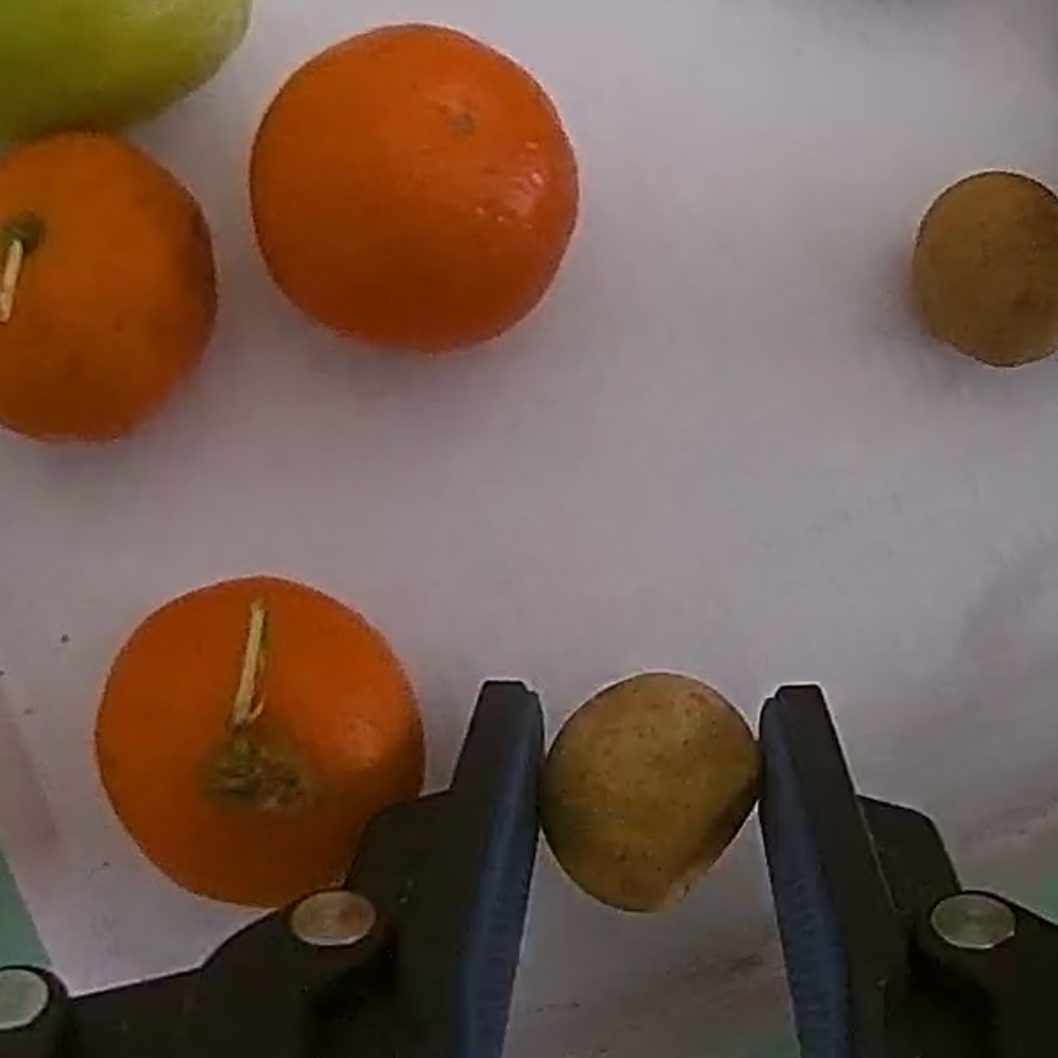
(1) Hey, how wide's the small tan fruit located at (652, 767)?
Solution: 26 millimetres, roughly.
